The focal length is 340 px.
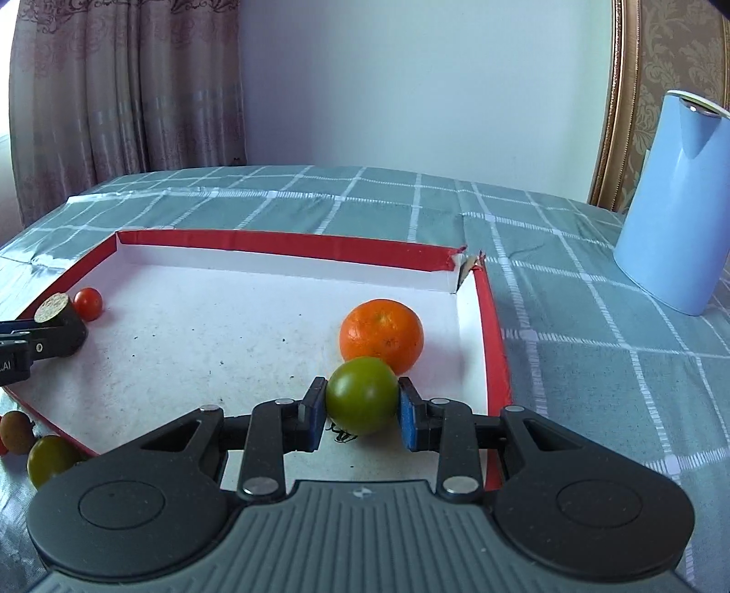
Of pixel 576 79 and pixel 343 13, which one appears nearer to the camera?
pixel 576 79

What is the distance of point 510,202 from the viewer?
44.4cm

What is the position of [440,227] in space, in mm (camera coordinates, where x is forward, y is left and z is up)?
(353, -84, 83)

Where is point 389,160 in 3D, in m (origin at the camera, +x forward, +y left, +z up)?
(1.033, -0.089, 0.468)

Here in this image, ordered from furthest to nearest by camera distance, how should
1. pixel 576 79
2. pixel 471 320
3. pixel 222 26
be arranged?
1. pixel 222 26
2. pixel 576 79
3. pixel 471 320

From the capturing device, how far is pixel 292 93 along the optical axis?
101.8cm

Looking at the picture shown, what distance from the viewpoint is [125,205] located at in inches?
16.54

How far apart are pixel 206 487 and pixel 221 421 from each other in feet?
0.106

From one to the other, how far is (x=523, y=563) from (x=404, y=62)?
1107mm

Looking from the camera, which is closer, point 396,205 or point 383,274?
point 383,274

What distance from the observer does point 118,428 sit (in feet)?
0.467

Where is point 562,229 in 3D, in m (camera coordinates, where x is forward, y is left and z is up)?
(0.383, -0.262, 0.098)

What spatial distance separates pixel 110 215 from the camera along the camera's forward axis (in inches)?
15.41

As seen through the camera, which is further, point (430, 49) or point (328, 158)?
point (328, 158)

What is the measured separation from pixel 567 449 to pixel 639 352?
0.215m

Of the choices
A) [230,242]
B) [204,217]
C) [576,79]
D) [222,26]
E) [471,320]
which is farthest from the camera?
[222,26]

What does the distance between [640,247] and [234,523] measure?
1.382 feet

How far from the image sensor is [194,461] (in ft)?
0.198

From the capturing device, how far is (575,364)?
0.194 meters

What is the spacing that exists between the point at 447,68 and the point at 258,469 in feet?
3.470

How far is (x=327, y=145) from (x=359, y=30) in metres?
0.425

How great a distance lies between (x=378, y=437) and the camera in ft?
0.510

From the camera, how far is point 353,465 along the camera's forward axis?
0.143 meters
